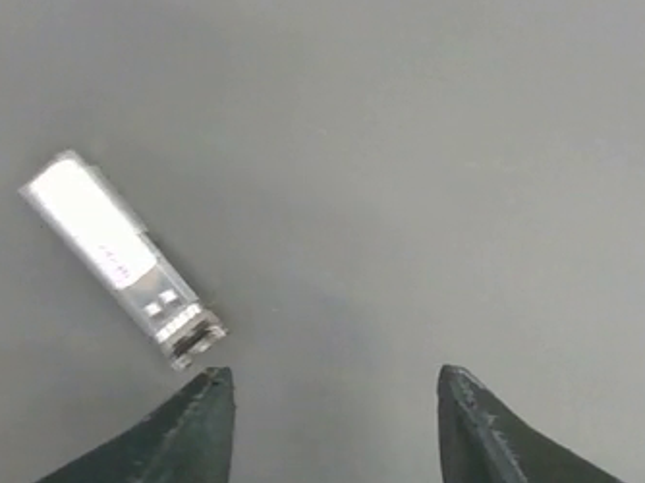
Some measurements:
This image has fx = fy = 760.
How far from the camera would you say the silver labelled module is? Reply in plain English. 17.6 cm from the camera.
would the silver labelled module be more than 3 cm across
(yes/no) No
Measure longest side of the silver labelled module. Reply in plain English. Looks like 5.6 cm.
